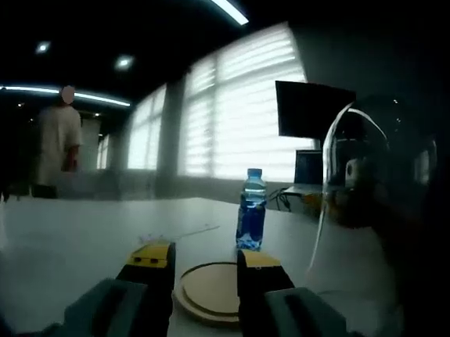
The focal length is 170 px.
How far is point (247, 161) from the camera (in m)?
1.614
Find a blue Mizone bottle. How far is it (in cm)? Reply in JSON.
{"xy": [249, 229], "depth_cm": 39.4}
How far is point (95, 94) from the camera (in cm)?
303.6
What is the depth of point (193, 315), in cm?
15.6
